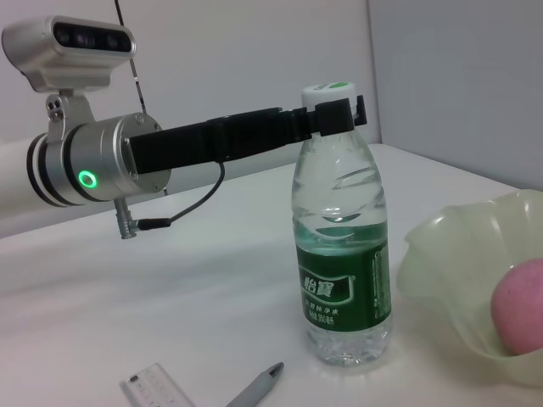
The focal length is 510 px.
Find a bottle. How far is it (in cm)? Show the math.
Position in the image: (338, 194)
Edge pixels: (328, 84), (352, 365)
Size in pixels = sqrt((352 - 328)^2 + (365 - 84)^2) = 282 px
True size: about 18.2 cm
Depth = focal length * true size / size in pixels = 510 * 18.2 / 282 = 32.9 cm
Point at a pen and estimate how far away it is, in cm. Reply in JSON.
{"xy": [265, 381], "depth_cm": 33.5}
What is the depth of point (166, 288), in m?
0.48
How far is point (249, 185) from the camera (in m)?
0.74
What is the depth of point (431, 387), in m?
0.32
